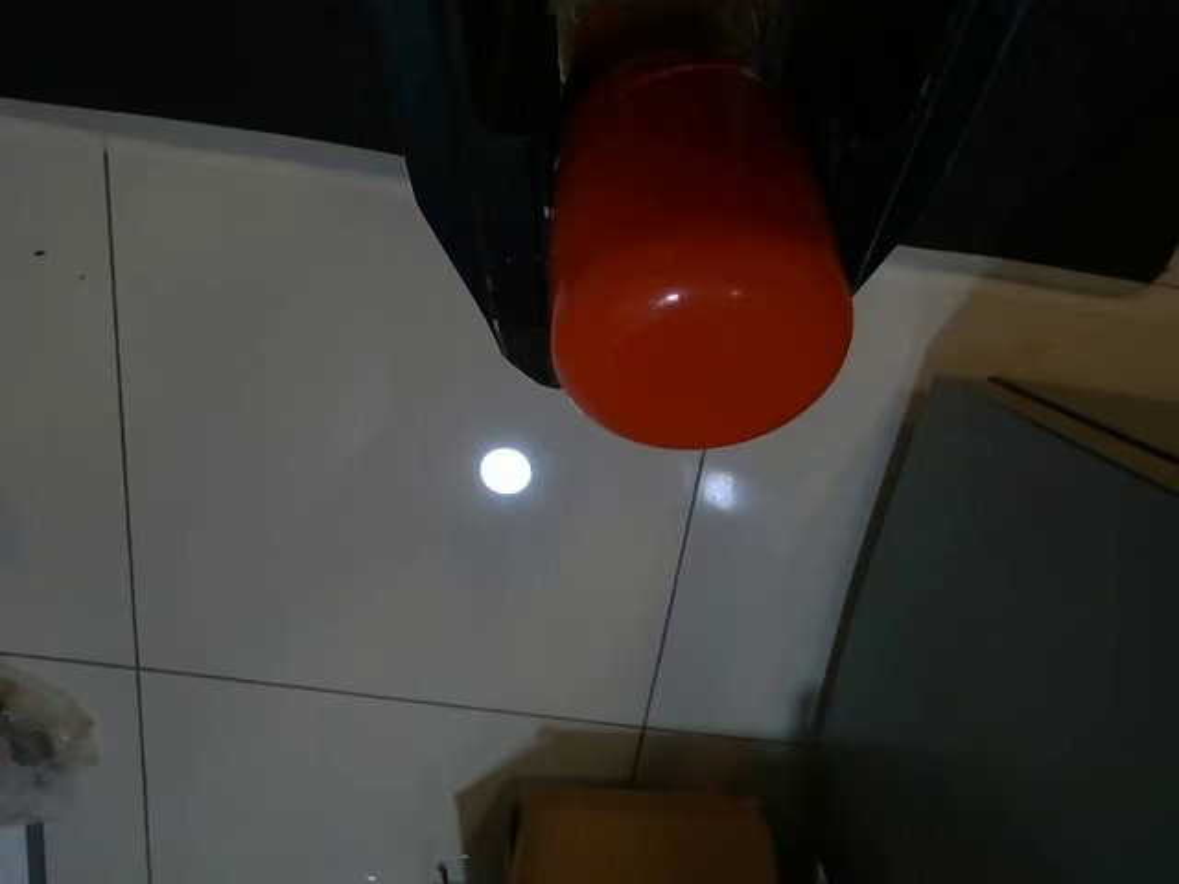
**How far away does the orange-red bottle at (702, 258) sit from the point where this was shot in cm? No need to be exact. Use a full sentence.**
Relative to the camera, the orange-red bottle at (702, 258) sits at a depth of 6 cm.

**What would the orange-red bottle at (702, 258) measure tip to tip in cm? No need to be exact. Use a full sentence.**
Judging from the image, the orange-red bottle at (702, 258) is about 4 cm long.

